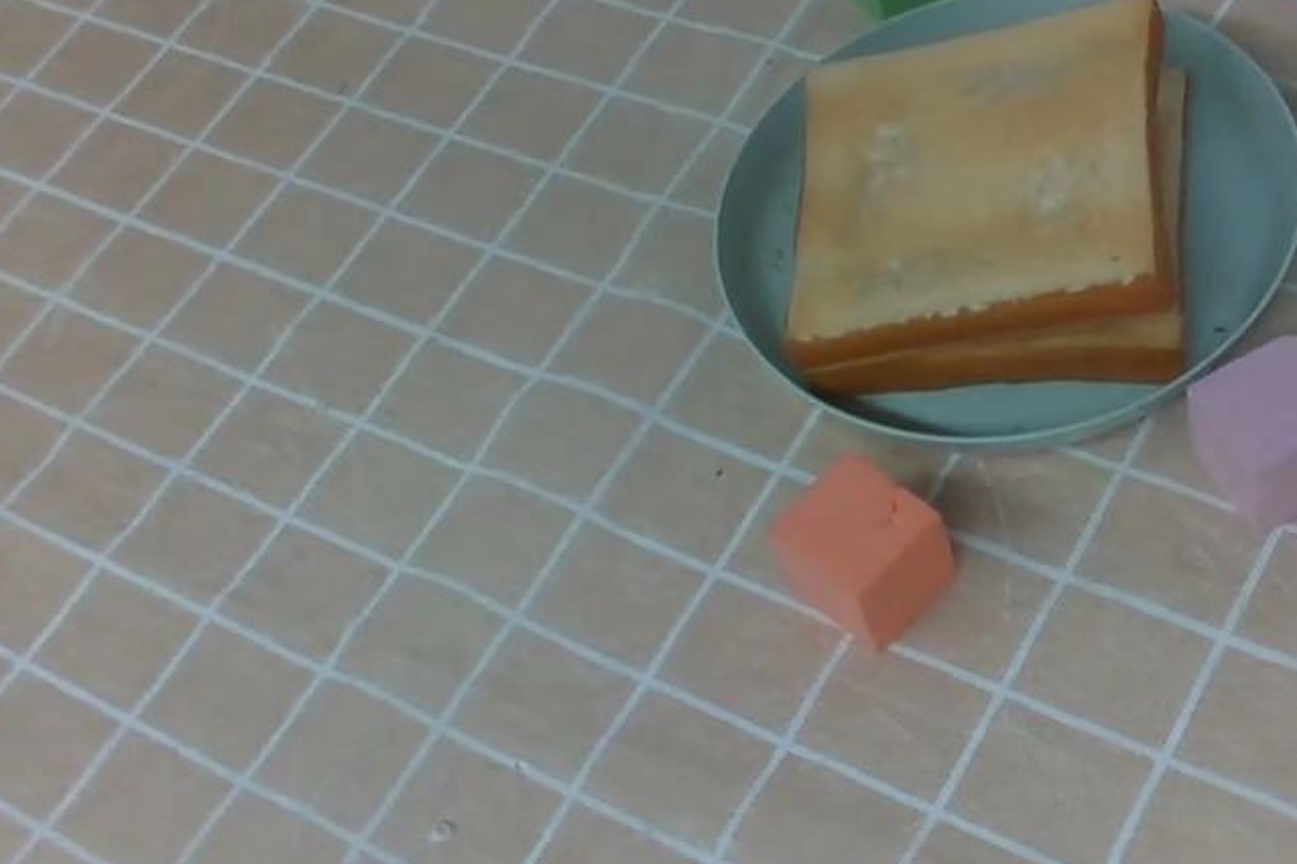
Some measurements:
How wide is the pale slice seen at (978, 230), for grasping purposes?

11.2 centimeters

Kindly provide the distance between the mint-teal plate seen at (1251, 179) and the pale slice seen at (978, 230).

9.8 centimeters

